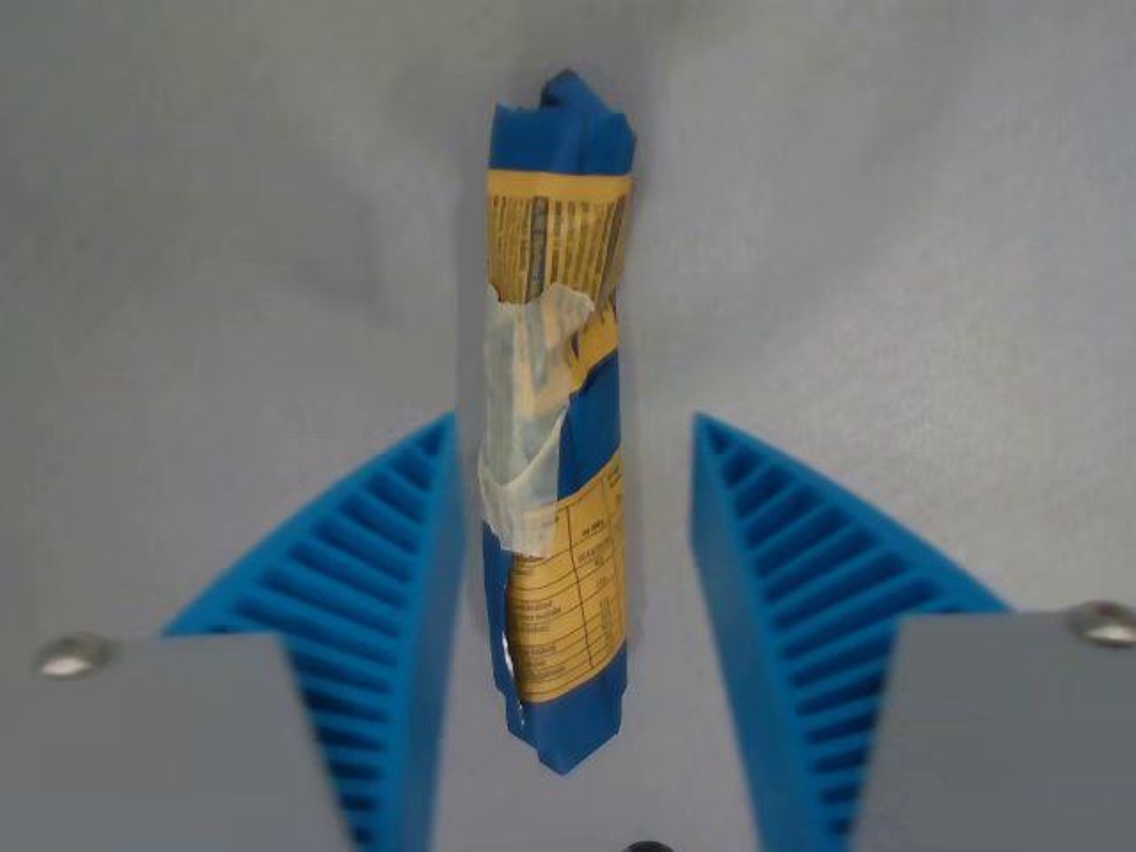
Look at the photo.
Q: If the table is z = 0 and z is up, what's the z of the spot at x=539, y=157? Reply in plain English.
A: It's 3.4 cm up.
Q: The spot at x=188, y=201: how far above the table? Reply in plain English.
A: It's 0.0 cm up.
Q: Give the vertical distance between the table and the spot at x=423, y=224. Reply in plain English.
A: It's 0.0 cm up.
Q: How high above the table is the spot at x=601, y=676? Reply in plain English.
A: Its height is 2.8 cm.
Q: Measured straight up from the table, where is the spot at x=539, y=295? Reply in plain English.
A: It's 3.7 cm up.
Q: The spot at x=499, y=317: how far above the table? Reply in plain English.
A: It's 3.3 cm up.
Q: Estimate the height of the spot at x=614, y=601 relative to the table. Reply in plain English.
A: It's 2.2 cm up.
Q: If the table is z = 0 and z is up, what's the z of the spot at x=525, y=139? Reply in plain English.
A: It's 3.1 cm up.
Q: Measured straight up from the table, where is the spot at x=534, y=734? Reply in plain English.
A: It's 3.7 cm up.
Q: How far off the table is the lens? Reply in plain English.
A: It's 24.1 cm up.
